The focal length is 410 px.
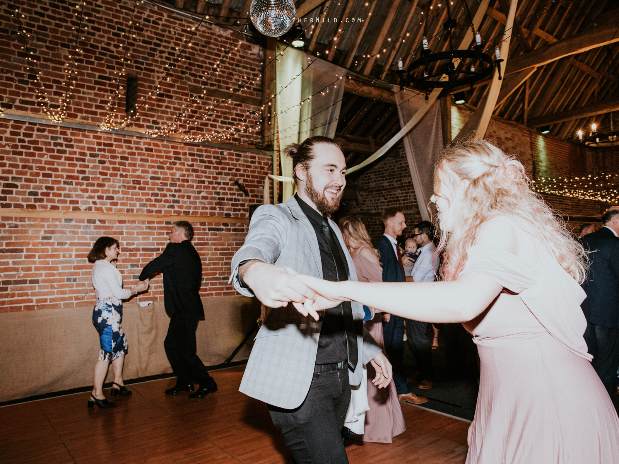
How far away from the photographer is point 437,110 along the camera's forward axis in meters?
7.06

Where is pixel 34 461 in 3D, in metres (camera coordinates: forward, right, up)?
(3.08, -2.00, -1.67)

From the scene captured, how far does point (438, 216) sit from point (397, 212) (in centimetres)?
322

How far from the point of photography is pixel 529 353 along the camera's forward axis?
3.30 ft

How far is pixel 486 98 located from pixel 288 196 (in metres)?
2.79

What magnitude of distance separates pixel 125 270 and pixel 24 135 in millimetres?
1809

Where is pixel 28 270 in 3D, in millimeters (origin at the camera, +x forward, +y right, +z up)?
(4567, -3032, -415)

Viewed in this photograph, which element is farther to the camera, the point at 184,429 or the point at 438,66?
the point at 438,66

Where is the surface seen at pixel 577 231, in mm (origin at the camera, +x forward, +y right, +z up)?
(10618, 7022, 6)

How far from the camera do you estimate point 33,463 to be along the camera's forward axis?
305cm

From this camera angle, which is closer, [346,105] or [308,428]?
[308,428]

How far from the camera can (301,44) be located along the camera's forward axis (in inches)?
200

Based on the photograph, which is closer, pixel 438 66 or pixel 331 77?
pixel 331 77

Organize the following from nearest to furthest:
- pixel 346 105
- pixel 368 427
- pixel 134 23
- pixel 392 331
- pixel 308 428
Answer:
1. pixel 308 428
2. pixel 368 427
3. pixel 392 331
4. pixel 134 23
5. pixel 346 105

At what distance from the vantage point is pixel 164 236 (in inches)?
208

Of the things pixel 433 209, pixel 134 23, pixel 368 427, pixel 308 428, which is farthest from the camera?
pixel 433 209

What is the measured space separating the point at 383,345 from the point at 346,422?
6.50 ft

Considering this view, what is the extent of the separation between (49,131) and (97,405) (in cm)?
299

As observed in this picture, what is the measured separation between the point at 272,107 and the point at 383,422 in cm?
446

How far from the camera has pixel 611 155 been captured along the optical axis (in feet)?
40.7

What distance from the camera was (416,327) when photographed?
4.40 metres

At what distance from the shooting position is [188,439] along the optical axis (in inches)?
132

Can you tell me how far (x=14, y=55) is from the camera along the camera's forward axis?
454 cm
